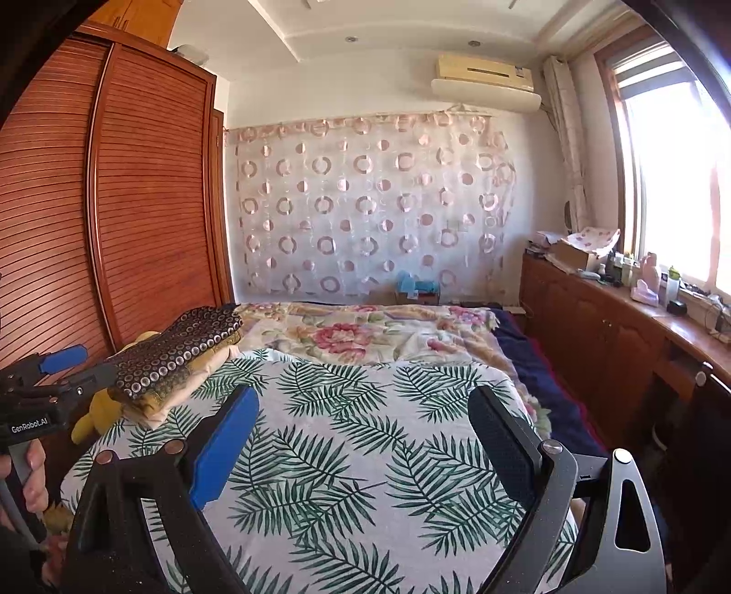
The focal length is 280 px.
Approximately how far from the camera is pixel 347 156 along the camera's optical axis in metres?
1.86

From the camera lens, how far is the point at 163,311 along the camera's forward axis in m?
0.97

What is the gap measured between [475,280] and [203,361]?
1.98 meters

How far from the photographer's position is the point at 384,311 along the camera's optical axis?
1.46 metres

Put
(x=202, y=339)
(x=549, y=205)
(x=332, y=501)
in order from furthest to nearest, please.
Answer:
(x=549, y=205), (x=202, y=339), (x=332, y=501)

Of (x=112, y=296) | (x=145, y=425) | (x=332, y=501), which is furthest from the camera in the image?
(x=112, y=296)

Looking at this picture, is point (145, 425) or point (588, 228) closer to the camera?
point (145, 425)

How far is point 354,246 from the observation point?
2072 millimetres

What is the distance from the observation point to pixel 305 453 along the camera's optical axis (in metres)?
0.28

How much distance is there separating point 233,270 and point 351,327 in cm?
148.6

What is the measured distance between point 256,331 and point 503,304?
5.876 ft

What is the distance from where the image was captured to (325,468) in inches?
10.39

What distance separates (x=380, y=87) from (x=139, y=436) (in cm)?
237.8

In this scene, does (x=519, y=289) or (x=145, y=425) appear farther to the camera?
(x=519, y=289)

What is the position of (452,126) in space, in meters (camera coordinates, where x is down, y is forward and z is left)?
(-1.414, 1.689, -0.670)

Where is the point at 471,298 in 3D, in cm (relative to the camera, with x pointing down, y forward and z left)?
(-16.4, 207.8, -84.1)

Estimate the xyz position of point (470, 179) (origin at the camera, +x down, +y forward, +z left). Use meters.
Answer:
(-1.019, 1.805, -0.796)

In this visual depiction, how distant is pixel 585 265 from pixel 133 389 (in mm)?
1949

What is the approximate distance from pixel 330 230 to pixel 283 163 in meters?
0.66

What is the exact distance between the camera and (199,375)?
0.44m

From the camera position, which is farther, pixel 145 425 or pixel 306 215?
pixel 306 215

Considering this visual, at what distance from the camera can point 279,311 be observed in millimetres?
1435

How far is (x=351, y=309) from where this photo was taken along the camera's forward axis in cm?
150.2
